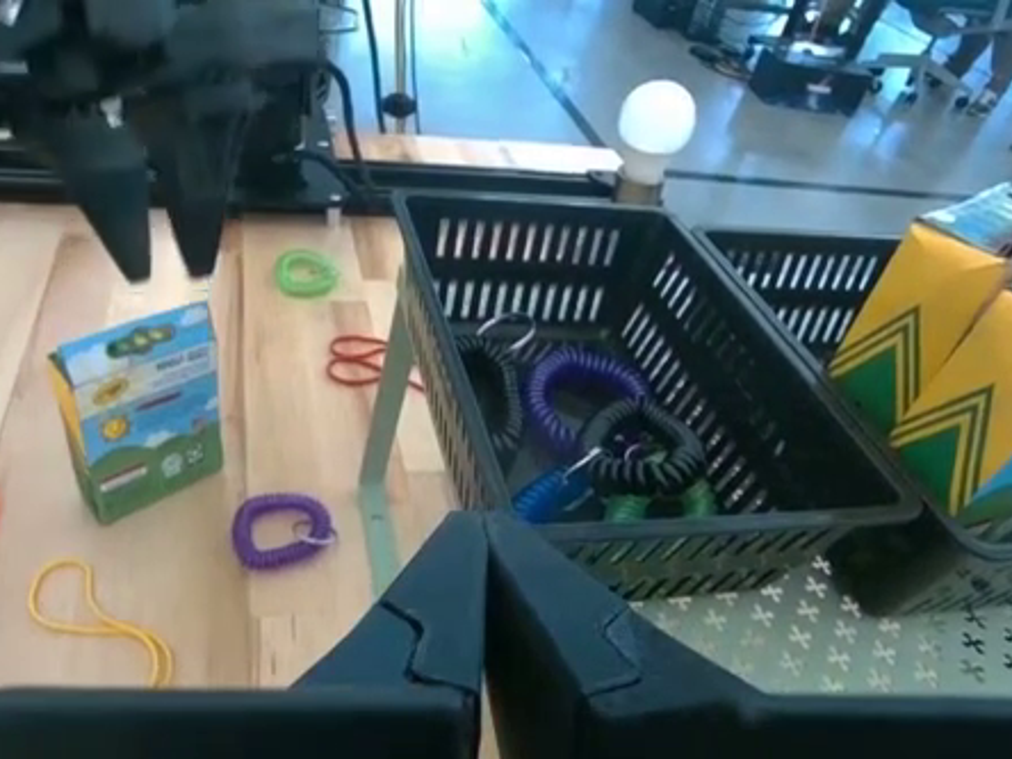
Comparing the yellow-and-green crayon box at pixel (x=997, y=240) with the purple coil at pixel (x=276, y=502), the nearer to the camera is the yellow-and-green crayon box.
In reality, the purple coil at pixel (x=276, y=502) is 5.1 centimetres wide.
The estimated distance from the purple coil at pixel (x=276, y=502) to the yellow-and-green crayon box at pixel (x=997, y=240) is 32.9 centimetres.
